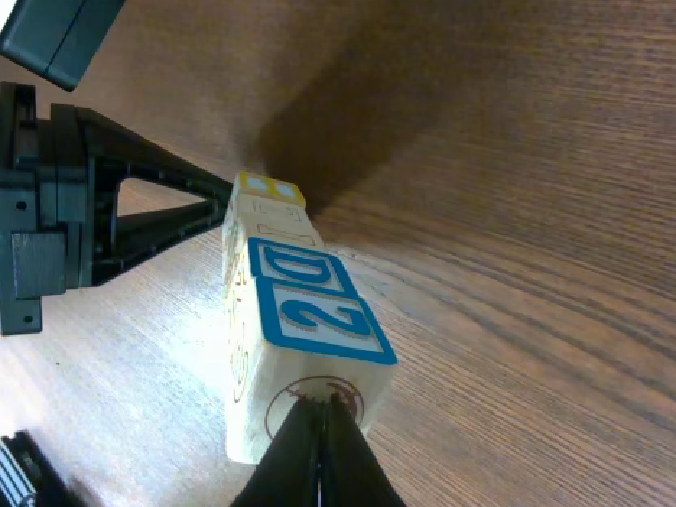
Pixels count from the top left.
point (x=461, y=227) distance to camera = 0.18 meters
estimated depth of point (x=475, y=395) = 0.18 meters
point (x=675, y=257)/point (x=215, y=88) closer to camera = point (x=675, y=257)
viewer distance to point (x=490, y=214) = 0.18 meters
